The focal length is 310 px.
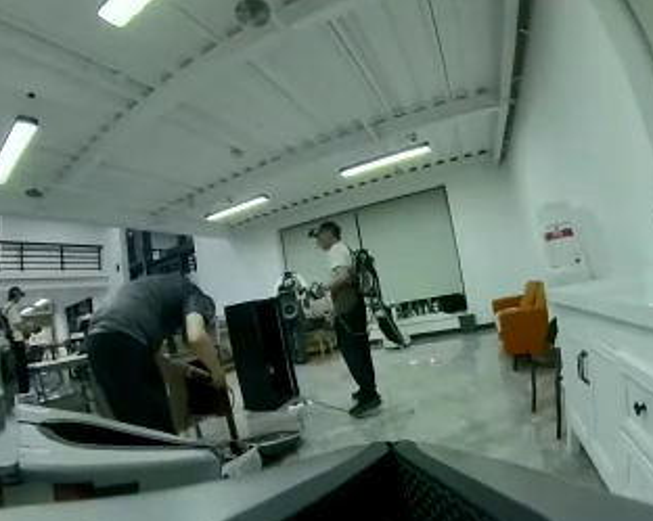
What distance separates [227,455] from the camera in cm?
153.7

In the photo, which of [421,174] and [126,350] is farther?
[421,174]

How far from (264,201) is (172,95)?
2444 mm

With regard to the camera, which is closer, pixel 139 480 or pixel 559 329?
pixel 139 480

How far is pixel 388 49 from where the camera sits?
2.317 meters

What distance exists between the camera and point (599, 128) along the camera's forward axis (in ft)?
3.880

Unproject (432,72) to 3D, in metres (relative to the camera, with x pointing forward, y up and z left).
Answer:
(2.615, 1.773, -0.902)

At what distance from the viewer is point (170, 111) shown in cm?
269.4

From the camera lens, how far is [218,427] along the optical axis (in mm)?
2504

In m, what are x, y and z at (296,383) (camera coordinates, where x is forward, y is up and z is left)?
(3.028, -1.211, 0.329)

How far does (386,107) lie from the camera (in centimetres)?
318.4

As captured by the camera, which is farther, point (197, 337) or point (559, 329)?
point (197, 337)

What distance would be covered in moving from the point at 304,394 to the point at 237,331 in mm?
904

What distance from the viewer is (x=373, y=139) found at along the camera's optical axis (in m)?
3.459

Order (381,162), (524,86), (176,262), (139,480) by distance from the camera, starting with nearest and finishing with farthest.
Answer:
(139,480)
(524,86)
(381,162)
(176,262)

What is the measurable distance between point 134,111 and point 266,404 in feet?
9.215

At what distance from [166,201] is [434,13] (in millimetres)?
4104

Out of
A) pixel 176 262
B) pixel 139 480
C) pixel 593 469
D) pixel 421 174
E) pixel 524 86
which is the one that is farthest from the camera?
pixel 176 262

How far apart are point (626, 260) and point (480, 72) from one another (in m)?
2.320

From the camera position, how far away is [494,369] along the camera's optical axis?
2472 millimetres

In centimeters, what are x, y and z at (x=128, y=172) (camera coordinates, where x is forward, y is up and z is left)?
(354.2, 103.7, 233.6)

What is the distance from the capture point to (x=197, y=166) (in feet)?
12.509

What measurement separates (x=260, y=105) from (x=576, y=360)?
10.224ft
